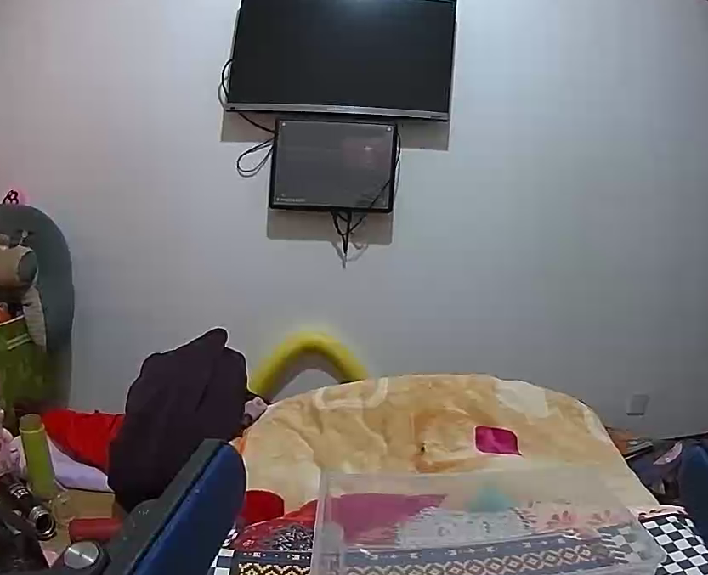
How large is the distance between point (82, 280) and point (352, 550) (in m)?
1.651

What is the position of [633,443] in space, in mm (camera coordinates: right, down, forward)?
(932, 541, 1536)

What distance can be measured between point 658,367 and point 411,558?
1.841 m

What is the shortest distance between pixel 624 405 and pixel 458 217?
3.380 feet

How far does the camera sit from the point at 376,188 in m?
1.652

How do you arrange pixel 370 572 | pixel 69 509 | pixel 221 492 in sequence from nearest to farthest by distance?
1. pixel 221 492
2. pixel 370 572
3. pixel 69 509

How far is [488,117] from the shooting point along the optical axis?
1.699 metres

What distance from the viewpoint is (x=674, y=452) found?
1.448 meters

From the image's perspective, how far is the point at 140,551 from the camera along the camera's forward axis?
79 millimetres

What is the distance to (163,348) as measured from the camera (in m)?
1.778

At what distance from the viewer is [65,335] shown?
1.620 meters

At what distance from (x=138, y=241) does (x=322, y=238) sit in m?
0.660

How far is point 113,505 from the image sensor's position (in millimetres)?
943

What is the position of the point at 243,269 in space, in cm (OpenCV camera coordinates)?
(-37.8, -6.0, 175.2)

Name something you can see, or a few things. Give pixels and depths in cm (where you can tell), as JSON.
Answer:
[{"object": "TV", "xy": [340, 53], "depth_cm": 159.5}, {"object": "rolled beige blanket", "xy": [429, 426], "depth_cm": 95.2}, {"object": "clear plastic box", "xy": [476, 558]}]

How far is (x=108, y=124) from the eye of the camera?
1.673 m

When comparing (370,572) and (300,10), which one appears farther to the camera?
(300,10)

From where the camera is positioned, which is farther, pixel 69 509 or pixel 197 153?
pixel 197 153
